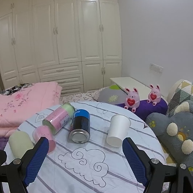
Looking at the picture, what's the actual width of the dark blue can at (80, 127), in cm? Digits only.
6.1
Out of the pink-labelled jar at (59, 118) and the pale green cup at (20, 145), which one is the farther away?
pink-labelled jar
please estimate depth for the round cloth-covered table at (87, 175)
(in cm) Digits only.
24.9
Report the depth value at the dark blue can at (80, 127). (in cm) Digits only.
32.9
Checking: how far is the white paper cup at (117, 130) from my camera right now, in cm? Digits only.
31.1
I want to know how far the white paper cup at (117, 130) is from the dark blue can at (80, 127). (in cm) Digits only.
11.1
